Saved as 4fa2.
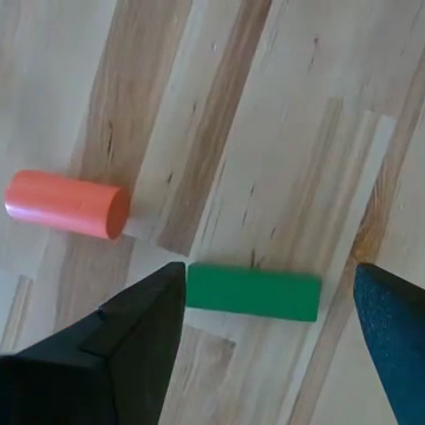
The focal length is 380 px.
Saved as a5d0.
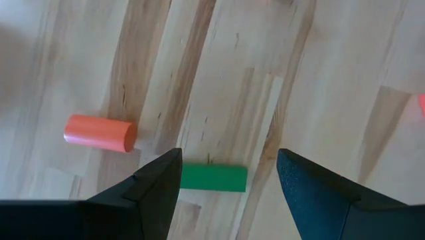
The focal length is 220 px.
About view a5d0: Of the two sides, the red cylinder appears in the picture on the left.
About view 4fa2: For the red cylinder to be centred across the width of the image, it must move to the right.
